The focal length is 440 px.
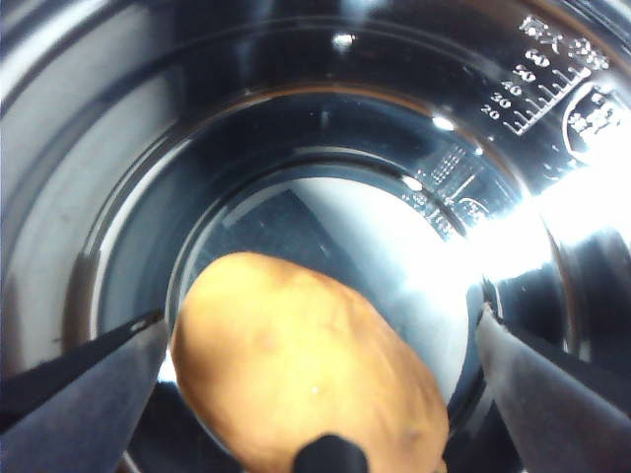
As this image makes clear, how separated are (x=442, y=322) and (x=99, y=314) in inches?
5.34

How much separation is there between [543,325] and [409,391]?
8.1 cm

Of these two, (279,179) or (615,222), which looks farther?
(279,179)

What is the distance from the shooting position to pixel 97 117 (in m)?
0.13

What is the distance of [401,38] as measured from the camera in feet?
0.47

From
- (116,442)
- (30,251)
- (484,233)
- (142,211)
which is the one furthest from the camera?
(484,233)

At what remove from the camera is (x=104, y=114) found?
5.32 inches

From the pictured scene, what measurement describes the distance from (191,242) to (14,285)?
72 mm

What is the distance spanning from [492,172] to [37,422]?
0.524 ft

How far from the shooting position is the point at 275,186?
201 mm

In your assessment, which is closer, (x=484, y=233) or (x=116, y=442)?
(x=116, y=442)

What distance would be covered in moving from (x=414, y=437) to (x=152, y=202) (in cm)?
12.1

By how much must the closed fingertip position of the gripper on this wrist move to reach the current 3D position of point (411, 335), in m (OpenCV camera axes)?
(0.038, 0.017, 0.058)

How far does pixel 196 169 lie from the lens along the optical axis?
0.580ft

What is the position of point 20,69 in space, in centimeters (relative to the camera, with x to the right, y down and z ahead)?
(-7.4, -4.1, 10.9)

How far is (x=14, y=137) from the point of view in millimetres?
112

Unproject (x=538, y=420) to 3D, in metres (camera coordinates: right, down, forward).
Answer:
(0.049, 0.042, 0.102)

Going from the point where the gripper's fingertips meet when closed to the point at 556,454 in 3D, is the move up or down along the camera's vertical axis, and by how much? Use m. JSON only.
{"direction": "down", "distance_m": 0.022}

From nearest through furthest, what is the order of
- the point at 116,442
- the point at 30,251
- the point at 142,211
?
1. the point at 116,442
2. the point at 30,251
3. the point at 142,211

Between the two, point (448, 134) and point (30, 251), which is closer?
point (30, 251)

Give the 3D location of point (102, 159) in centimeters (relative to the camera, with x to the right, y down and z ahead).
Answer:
(-7.1, -2.5, 14.4)

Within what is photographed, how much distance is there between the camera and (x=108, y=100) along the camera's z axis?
0.13 m

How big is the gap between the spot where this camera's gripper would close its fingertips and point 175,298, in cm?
7.9

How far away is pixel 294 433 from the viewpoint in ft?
0.36

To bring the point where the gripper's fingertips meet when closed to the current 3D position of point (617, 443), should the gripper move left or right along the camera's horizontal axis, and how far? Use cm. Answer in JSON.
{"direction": "right", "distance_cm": 5.3}

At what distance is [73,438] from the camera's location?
0.09 meters

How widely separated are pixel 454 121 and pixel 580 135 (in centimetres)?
4.5
